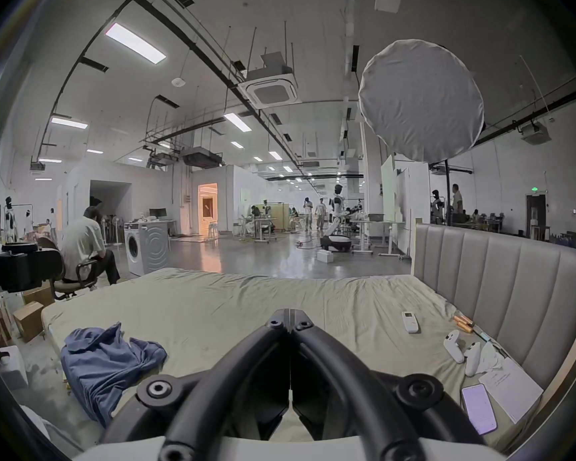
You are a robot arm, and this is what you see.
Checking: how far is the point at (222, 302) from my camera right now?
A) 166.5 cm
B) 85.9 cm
B)
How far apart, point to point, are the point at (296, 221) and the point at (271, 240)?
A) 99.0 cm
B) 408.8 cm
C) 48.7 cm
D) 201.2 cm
D)
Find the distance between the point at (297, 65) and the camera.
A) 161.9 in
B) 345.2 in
A)
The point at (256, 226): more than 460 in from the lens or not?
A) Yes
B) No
B)
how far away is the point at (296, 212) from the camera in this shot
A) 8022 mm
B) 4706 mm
A)
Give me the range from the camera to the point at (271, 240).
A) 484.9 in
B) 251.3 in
B)
